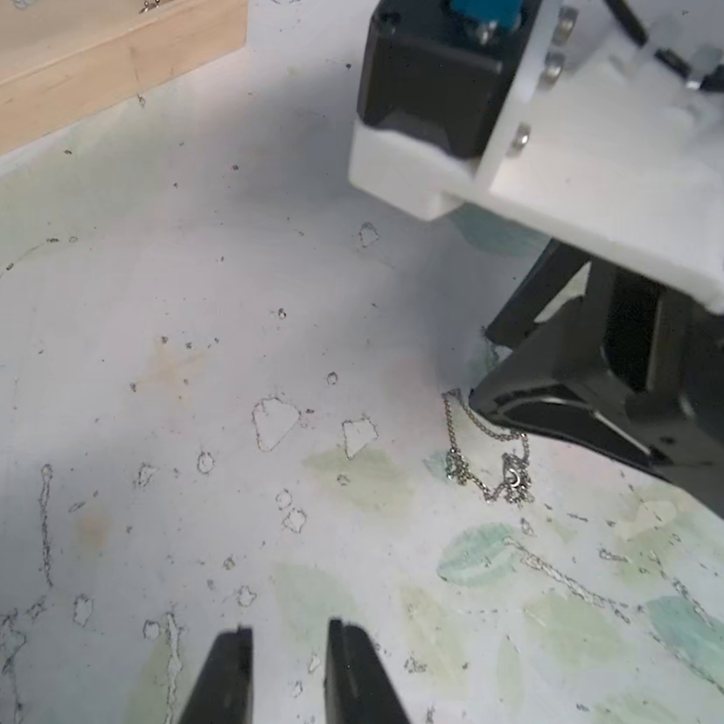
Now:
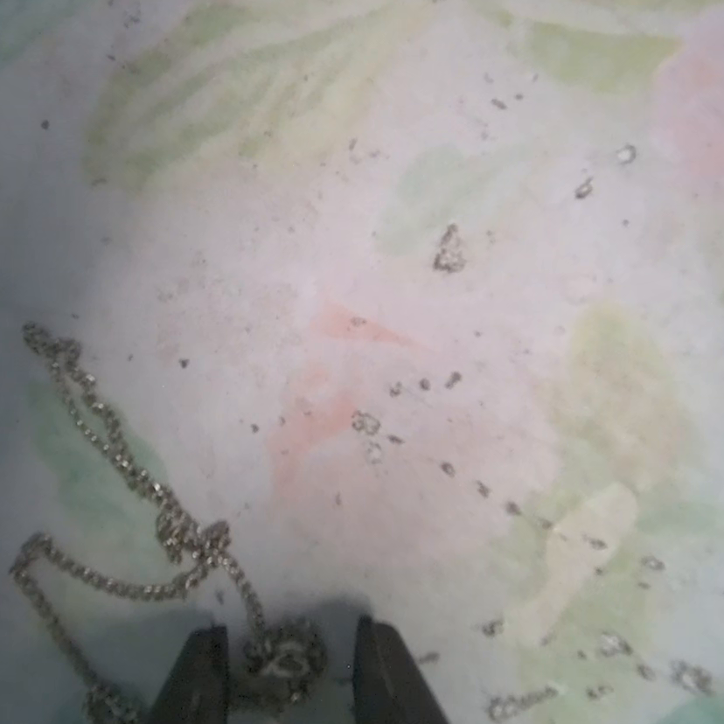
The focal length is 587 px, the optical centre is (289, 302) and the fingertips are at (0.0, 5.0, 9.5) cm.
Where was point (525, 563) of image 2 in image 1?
[629, 509]
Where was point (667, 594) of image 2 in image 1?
[679, 551]
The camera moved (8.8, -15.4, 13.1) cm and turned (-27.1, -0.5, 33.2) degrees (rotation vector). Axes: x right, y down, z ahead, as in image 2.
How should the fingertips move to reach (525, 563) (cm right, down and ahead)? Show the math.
In image 1: (629, 509)
Lens distortion: small
With the camera's turn undone = (629, 509) rotated by (27.1, 0.5, -33.2) degrees = (624, 11)
Disparity in y = 11 − 563 = -552 px
Pixels from centre = 11 − 302 = -291 px
Depth = (focal length × move down − pixels from centre × move ahead) ÷ disparity = (587 × (-15.4) − (-291) × 13.1) ÷ (-552) = (-9039.8 − (-3812.1)) ÷ (-552) = -5227.7 ÷ (-552) = 9.5 cm
Right of the camera ≈ 3.8 cm
Down from the camera ≈ 3.9 cm
From the fingertips = (right, down, depth) − fingertips = (3.8, 3.9, 9.5) − (0.0, 5.0, 9.5) = (3.8, -1.1, 0.0) cm
If I closed now, would that point be between the fingertips? maybe
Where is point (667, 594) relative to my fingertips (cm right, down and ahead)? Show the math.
In image 1: (679, 551)
Lens distortion: small
With the camera's turn undone = (679, 551) rotated by (27.1, 0.5, -33.2) degrees = (683, 21)
Disparity in y = 21 − 594 = -573 px
Pixels from centre = 21 − 302 = -281 px
Depth = (focal length × move down − pixels from centre × move ahead) ÷ disparity = (587 × (-15.4) − (-281) × 13.1) ÷ (-573) = (-9039.8 − (-3681.1)) ÷ (-573) = -5358.7 ÷ (-573) = 9.4 cm
Right of the camera ≈ 6.1 cm
Down from the camera ≈ 4.3 cm
From the fingertips = (right, down, depth) − fingertips = (6.1, 4.3, 9.4) − (0.0, 5.0, 9.5) = (6.1, -0.7, -0.1) cm
If I closed now, would that point be between the fingertips? no
